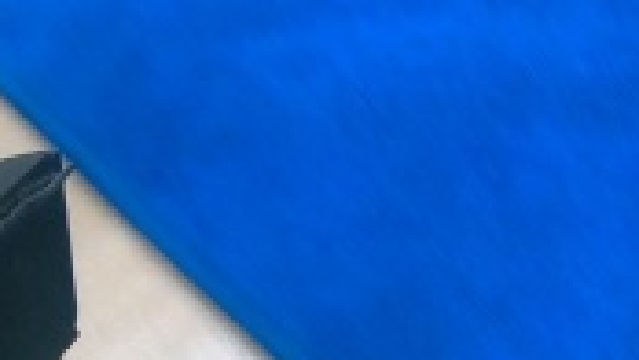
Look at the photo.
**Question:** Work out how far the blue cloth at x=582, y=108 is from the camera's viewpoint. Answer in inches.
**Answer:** Maybe 8.4 inches.

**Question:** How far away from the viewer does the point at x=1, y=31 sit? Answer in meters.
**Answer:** It's 0.221 meters away.

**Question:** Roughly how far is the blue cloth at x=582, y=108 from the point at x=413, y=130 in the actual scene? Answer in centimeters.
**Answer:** Roughly 4.7 centimeters.

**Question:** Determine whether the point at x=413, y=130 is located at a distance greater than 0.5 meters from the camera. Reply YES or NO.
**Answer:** NO.

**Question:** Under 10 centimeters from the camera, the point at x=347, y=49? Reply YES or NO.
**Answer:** NO.

